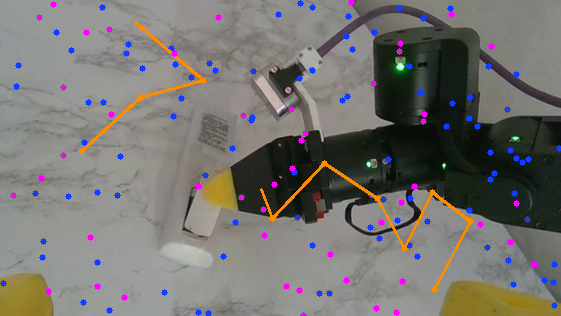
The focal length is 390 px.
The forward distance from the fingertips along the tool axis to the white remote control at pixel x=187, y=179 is 25.3cm.
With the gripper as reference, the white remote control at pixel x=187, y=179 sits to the left.
